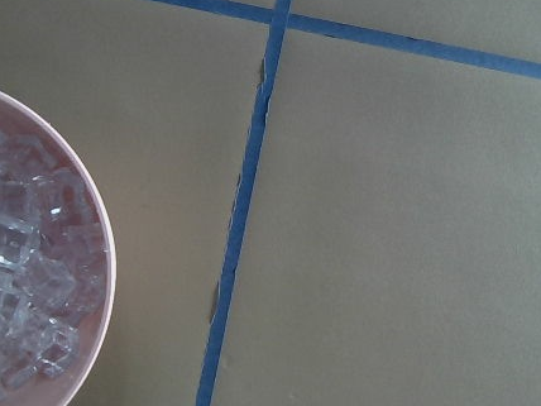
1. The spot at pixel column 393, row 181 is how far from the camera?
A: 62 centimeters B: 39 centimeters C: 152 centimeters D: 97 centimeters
B: 39 centimeters
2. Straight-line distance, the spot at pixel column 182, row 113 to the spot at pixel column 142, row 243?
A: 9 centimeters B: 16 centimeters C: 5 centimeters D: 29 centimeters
A: 9 centimeters
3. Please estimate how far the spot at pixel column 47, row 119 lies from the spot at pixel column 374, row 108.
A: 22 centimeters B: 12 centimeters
A: 22 centimeters
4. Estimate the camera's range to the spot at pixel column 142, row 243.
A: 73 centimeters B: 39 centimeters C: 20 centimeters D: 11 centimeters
B: 39 centimeters
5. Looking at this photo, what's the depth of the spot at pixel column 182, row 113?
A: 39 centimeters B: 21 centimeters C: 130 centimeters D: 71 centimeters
A: 39 centimeters
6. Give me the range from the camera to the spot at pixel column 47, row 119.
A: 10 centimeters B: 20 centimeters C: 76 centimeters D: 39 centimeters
D: 39 centimeters
